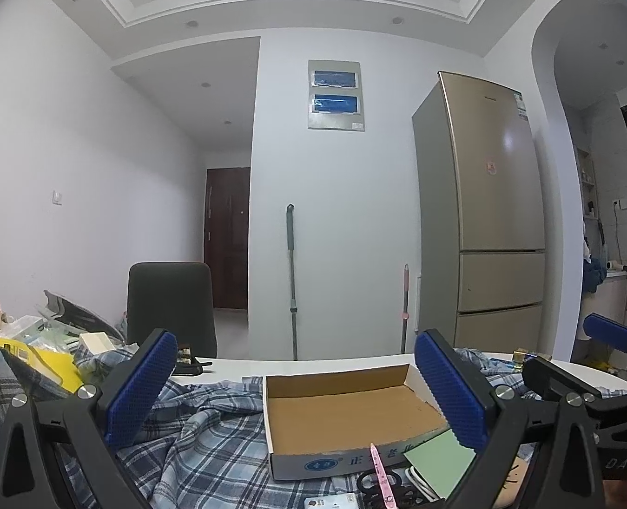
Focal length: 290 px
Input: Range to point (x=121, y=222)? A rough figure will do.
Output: It's about 2.05 m away.
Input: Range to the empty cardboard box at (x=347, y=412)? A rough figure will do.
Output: It's about 0.36 m away.
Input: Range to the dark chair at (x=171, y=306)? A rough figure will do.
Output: It's about 1.03 m away.
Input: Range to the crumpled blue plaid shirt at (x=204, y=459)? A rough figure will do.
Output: It's about 0.24 m away.
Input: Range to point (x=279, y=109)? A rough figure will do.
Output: It's about 1.52 m away.
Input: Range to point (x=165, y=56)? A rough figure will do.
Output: It's about 1.59 m away.
